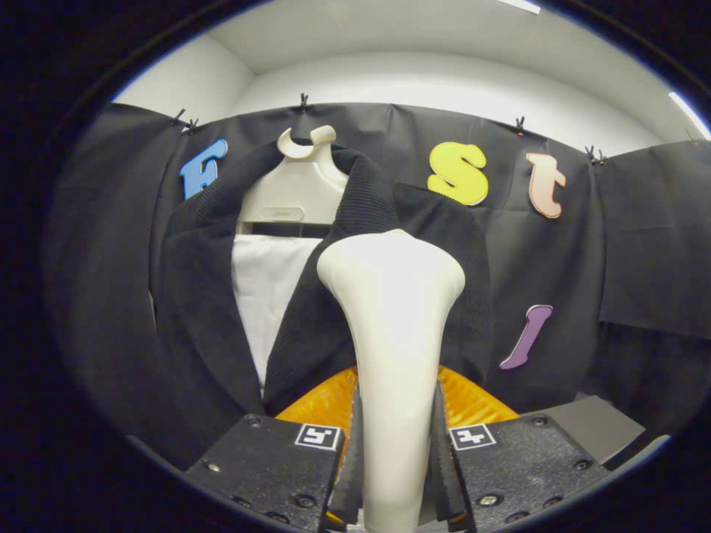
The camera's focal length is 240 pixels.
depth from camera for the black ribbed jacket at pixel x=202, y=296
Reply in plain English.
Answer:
Maybe 18.9 cm.
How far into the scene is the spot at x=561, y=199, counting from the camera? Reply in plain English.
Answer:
Estimated at 57.4 cm.
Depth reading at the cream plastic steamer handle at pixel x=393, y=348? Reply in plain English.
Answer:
10.7 cm, roughly.
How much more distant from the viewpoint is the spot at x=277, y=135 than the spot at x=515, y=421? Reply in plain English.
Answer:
About 67.3 cm.
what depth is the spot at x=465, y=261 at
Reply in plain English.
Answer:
About 19.9 cm from the camera.
